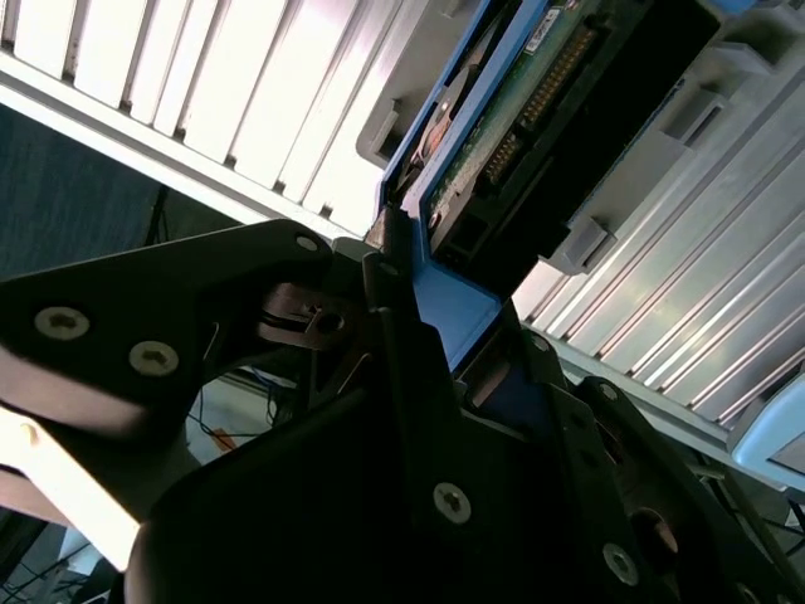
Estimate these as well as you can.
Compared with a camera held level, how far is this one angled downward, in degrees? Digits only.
59

